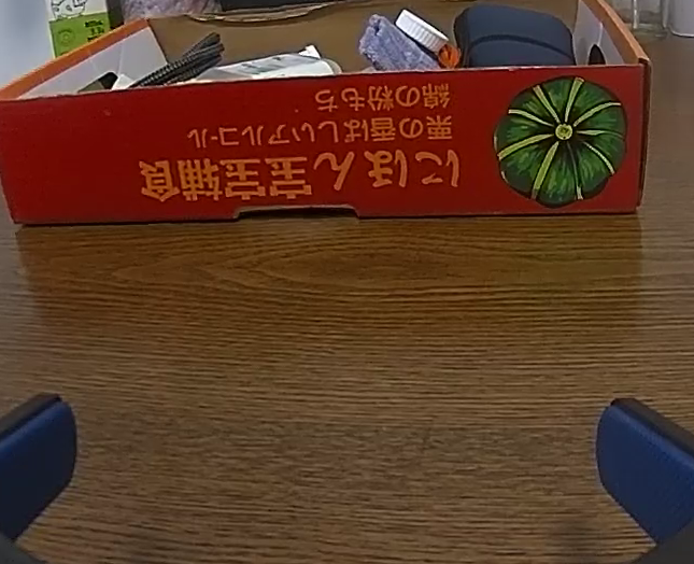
| point (x=501, y=358) depth | 0.269 metres. |
| point (x=69, y=381) distance from lens | 0.281 metres. |
| spatial distance point (x=501, y=358) to point (x=142, y=327) | 0.139 metres. |
| depth of point (x=142, y=327) | 0.310 metres. |
| 3D distance between point (x=567, y=323) and point (x=676, y=147) | 0.198 metres. |
| spatial distance point (x=69, y=381) to point (x=504, y=483) | 0.160 metres. |
| farther from lens, point (x=504, y=483) or point (x=676, y=147) | Point (x=676, y=147). |
| camera-to-point (x=370, y=481) distance | 0.223 metres. |
